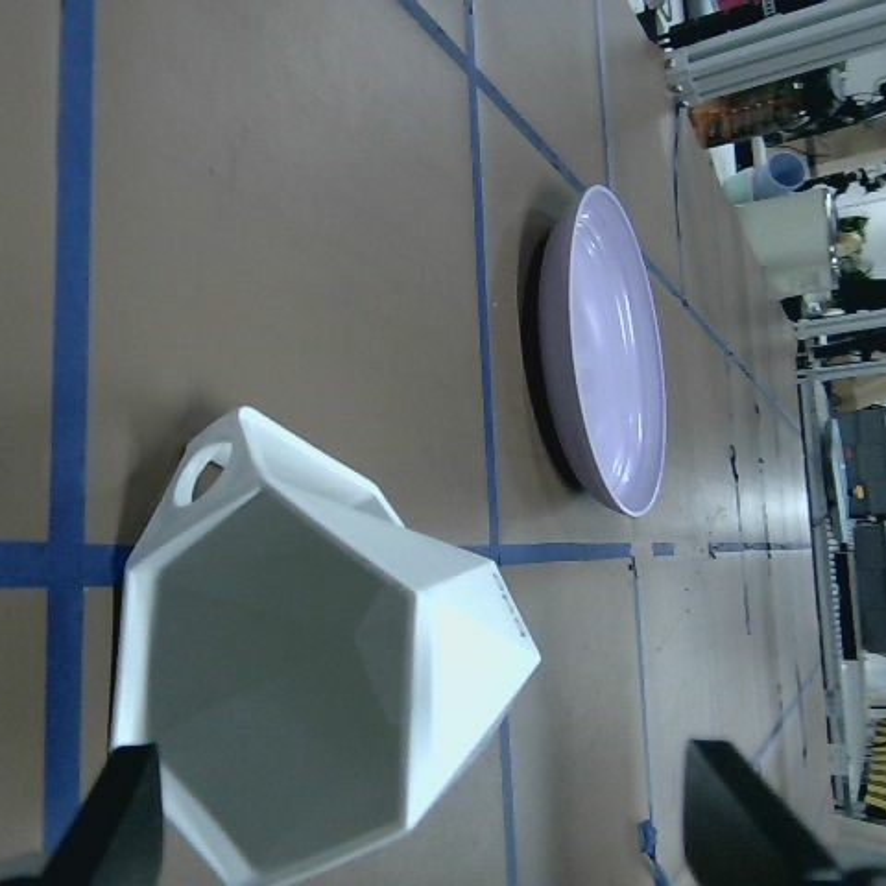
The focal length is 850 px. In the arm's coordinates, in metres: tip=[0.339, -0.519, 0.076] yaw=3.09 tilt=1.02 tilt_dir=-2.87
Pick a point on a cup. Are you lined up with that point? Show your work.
Cup: at (318, 722)
Going straight down, the gripper lands at: (364, 746)
Gap right in the picture ≈ 0.000 m
Gap up in the picture ≈ 0.004 m
Picture right, in the arm's axes = (cos(yaw), sin(yaw)) = (cos(3.09), sin(3.09)) = (-0.999, 0.052)
Picture up, in the arm's axes = (-sin(yaw), cos(yaw)) = (-0.052, -0.999)
Move = gap right × picture right + gap up × picture up = 0.000 × (-0.999, 0.052) + 0.004 × (-0.052, -0.999) = (0.000, -0.004) m
New position = tip + move = (0.339, -0.519) + (0.000, -0.004) = (0.339, -0.523) m
Distance to move = √(0.000² + (-0.004)²) = 0.004 m
Lined up (within 0.02 m)? 0.004 < 0.02, so yes
